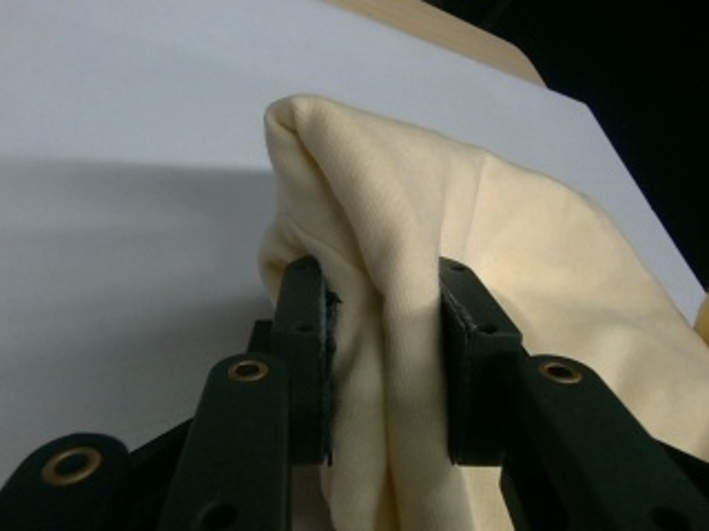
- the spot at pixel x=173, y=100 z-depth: 6.5 inches.
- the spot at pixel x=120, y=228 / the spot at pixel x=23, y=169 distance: 1.1 inches.
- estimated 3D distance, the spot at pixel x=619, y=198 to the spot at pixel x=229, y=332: 15.6 inches.
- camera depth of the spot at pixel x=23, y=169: 4.8 inches.
